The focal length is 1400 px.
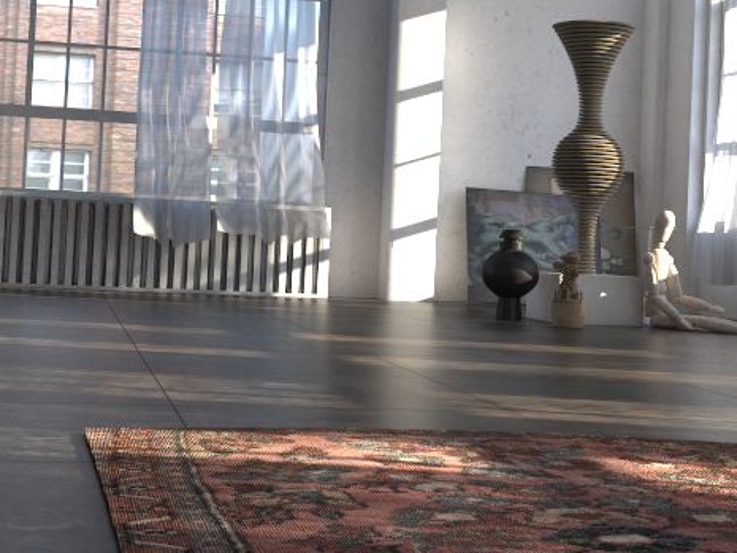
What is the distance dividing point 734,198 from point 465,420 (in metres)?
8.42

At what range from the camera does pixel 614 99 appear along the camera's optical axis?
46.7 feet

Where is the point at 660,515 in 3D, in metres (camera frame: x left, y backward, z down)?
(-0.58, -2.83, 0.48)

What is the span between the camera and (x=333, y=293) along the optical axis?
13.7 meters

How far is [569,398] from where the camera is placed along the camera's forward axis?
513cm

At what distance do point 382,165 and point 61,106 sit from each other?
3.13 metres

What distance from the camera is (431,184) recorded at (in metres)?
13.5

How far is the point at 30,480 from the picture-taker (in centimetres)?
296

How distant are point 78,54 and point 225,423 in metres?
9.67

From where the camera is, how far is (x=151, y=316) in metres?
9.08

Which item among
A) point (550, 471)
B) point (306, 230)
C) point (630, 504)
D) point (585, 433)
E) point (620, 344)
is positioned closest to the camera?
point (630, 504)

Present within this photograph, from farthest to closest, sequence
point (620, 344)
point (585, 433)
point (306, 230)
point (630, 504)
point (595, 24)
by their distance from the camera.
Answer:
1. point (306, 230)
2. point (595, 24)
3. point (620, 344)
4. point (585, 433)
5. point (630, 504)

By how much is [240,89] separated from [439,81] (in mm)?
1929

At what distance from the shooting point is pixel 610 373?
20.7ft

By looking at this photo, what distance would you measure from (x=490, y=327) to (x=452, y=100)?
477 cm

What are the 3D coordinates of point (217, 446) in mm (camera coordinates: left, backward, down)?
(364, -3422, 408)

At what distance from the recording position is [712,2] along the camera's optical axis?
1331 centimetres

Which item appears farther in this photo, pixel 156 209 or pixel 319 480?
pixel 156 209

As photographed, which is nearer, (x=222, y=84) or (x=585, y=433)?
(x=585, y=433)

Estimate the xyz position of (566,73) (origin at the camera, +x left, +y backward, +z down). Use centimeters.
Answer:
(-200, -1412, -206)

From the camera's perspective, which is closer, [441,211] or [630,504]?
[630,504]

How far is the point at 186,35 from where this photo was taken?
43.0ft

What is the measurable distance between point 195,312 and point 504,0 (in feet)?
19.1
